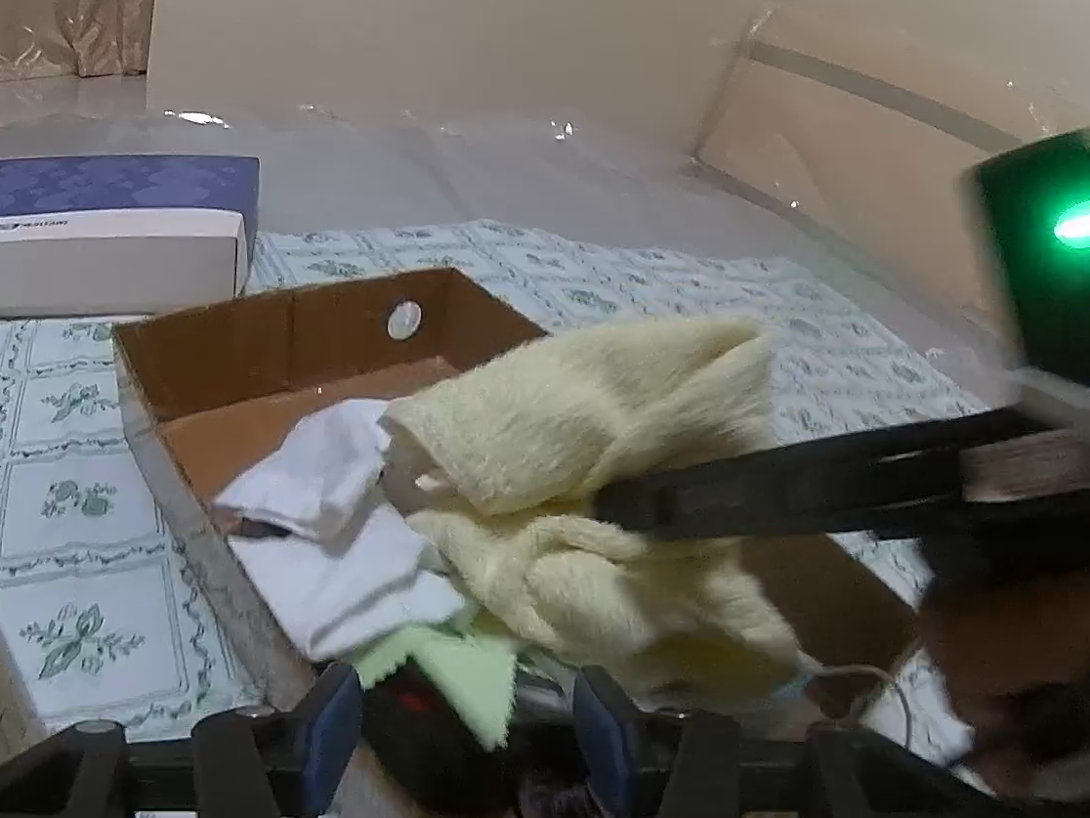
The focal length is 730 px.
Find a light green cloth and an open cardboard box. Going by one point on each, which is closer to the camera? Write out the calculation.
Light green cloth: pixel (462, 676), depth ~ 20.3 cm
Open cardboard box: pixel (296, 324), depth ~ 37.9 cm
Comparison: 20.3 < 37.9
Closer to the camera: light green cloth
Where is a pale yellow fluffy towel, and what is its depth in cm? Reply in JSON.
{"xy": [589, 432], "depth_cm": 22.8}
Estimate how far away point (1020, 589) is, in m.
0.120
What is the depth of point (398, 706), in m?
0.198
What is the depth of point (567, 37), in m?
1.226
